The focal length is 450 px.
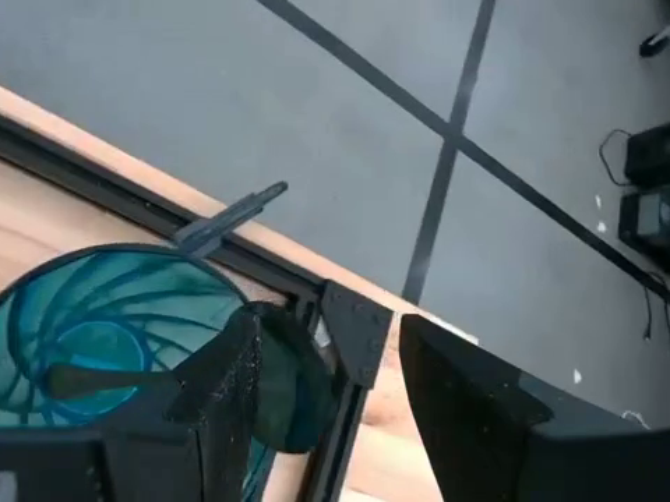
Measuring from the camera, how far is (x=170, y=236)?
27.7 centimetres

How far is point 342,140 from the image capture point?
1415 mm

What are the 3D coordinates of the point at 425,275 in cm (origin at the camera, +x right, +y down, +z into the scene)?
(28.6, 7.9, 149.9)

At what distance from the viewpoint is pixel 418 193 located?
5.053 feet

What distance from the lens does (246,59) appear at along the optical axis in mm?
1281

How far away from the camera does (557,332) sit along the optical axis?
71.04 inches

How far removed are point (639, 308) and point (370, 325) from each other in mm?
2257

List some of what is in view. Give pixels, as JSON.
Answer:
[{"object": "teal glass", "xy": [108, 342]}]

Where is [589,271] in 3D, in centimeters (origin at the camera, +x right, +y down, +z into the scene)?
(105.3, 8.5, 198.3)

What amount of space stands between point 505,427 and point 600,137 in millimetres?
2512

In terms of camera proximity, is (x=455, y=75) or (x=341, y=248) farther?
(x=455, y=75)

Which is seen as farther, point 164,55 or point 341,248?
point 341,248

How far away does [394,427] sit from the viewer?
1.122 feet

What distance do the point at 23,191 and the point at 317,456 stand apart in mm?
247

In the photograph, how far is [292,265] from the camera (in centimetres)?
30.8

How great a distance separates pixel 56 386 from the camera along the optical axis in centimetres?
21.2

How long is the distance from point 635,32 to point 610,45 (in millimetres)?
295

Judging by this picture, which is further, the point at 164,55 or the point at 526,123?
the point at 526,123
